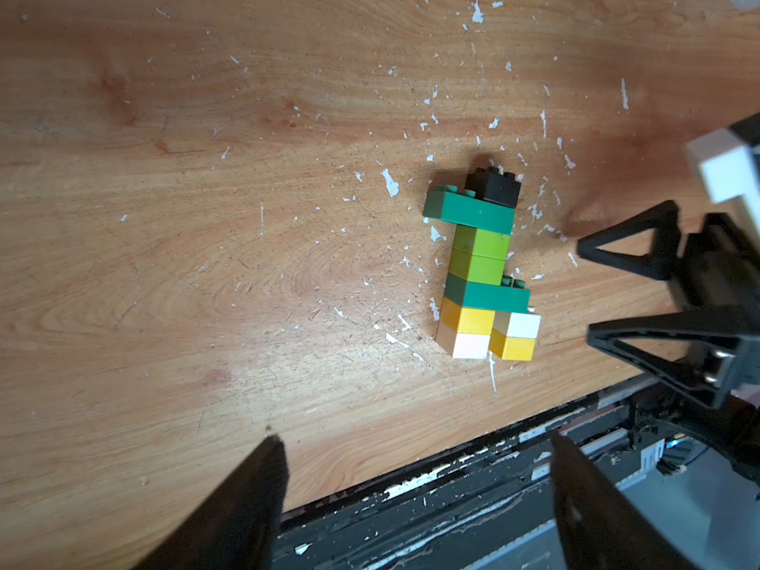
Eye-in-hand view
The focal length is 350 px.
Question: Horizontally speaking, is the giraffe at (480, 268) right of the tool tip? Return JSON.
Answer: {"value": true}

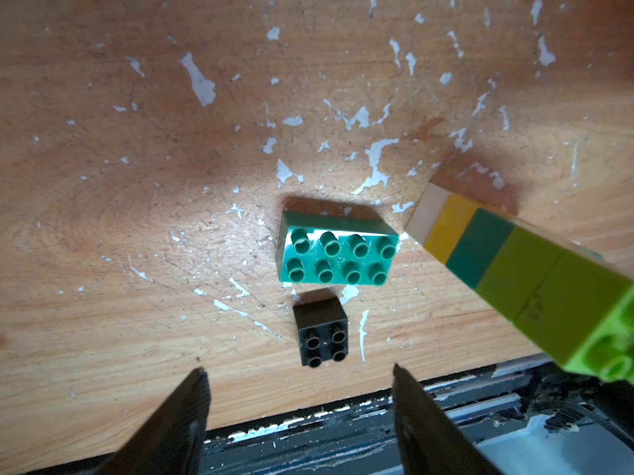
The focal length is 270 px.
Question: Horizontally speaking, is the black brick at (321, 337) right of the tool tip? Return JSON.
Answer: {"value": true}

